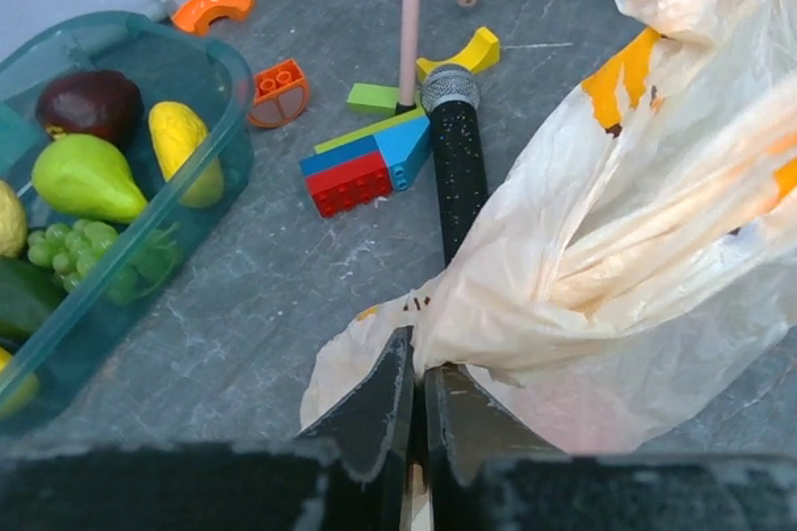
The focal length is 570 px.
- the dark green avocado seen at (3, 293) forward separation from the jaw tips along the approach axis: 16.9 centimeters
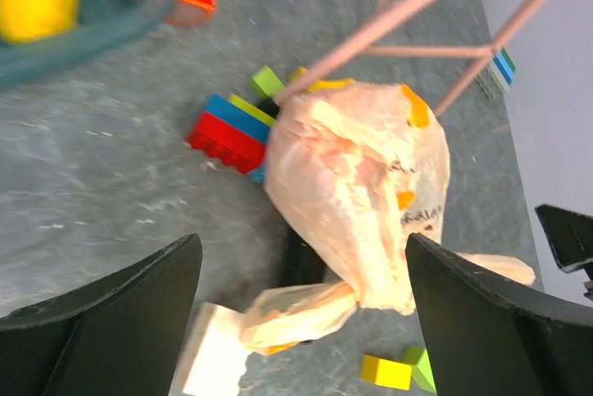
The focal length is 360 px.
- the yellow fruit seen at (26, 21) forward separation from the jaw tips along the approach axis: 14.4 centimeters
